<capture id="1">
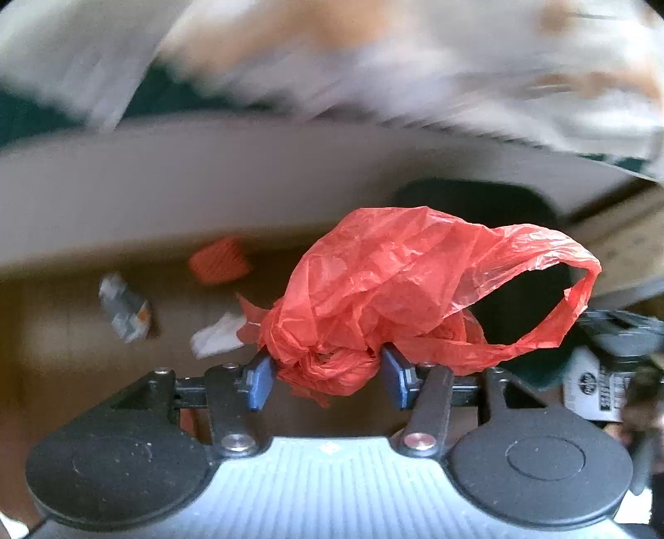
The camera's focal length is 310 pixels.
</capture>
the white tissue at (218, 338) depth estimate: 45.6 centimeters
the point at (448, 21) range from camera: 10.5 centimeters
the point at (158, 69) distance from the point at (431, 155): 30.2 centimeters
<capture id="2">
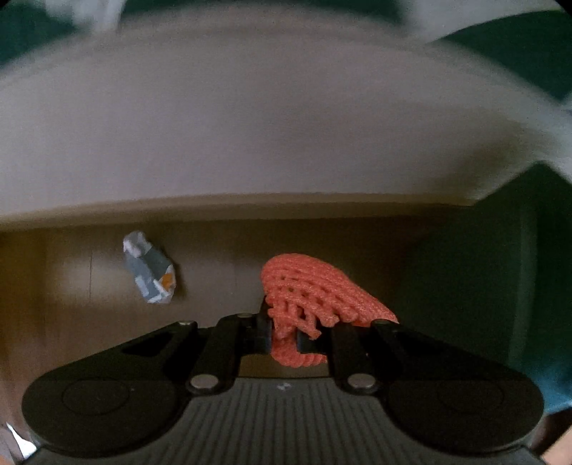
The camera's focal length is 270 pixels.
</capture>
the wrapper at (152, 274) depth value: 35.9 centimeters
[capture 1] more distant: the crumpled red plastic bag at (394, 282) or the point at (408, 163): the point at (408, 163)
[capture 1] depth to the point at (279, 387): 46.8 centimeters
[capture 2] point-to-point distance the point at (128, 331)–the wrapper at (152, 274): 11.9 centimeters
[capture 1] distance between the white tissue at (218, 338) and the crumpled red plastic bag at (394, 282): 40.5 centimeters
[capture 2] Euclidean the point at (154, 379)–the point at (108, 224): 44.3 centimeters
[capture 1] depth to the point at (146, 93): 17.1 centimeters
